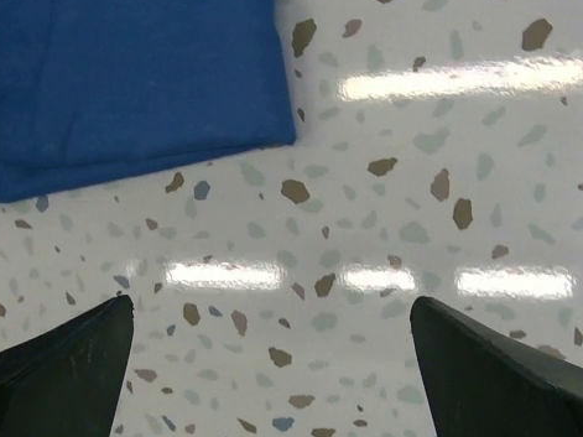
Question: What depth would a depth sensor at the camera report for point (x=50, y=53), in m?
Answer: 0.327 m

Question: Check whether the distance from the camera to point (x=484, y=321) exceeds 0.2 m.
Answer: yes

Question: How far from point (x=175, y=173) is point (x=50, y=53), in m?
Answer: 0.114 m

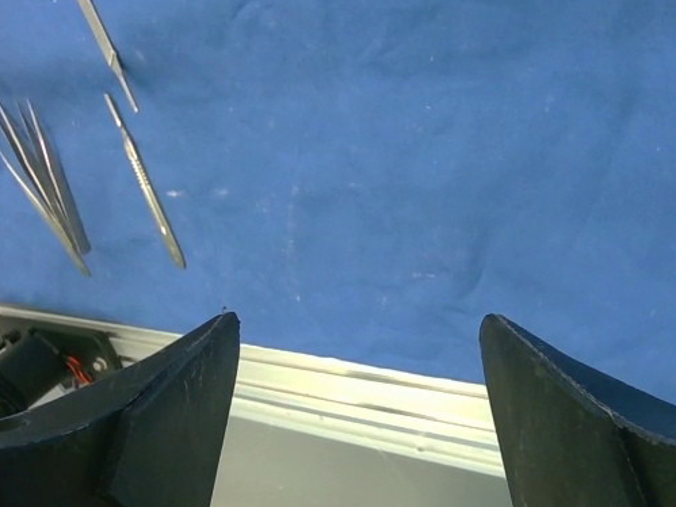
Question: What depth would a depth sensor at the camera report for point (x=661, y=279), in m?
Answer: 0.242 m

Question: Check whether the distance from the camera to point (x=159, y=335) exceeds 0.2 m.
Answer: yes

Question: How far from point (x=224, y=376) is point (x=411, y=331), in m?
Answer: 0.218 m

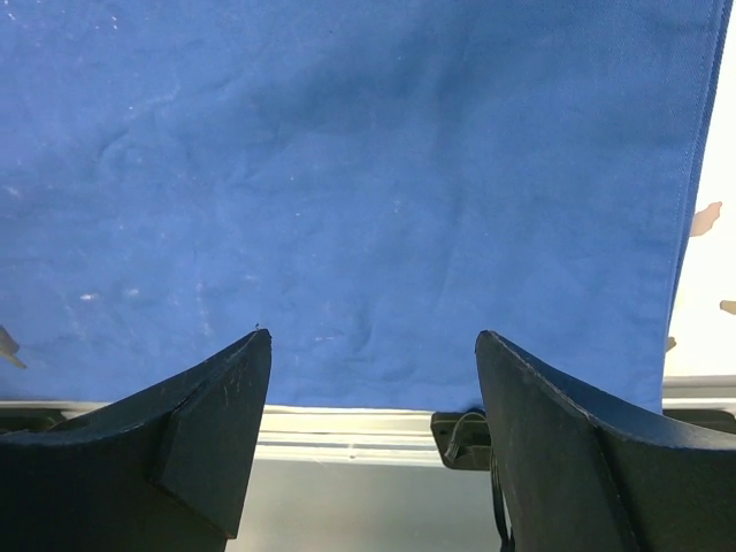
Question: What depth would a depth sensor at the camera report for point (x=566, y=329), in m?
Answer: 0.263 m

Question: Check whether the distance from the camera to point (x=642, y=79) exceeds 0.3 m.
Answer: no

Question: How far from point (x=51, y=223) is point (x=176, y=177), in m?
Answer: 0.113 m

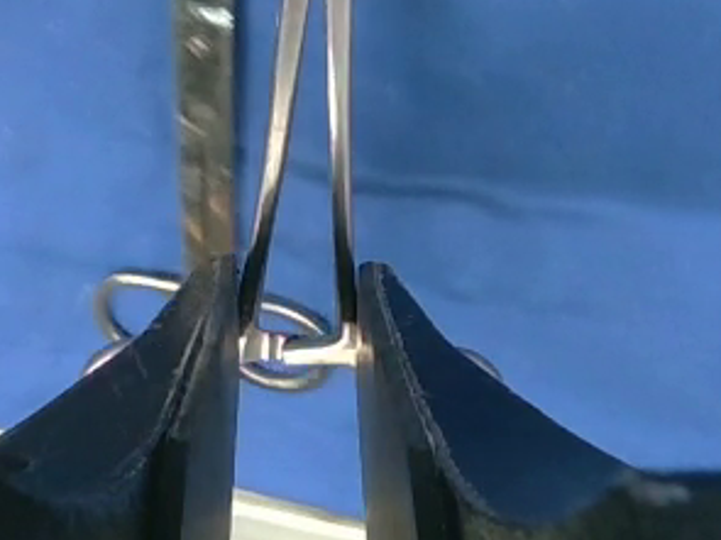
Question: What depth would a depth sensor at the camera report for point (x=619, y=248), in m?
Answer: 0.173 m

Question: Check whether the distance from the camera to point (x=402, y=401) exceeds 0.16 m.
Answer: no

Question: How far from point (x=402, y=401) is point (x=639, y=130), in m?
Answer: 0.081 m

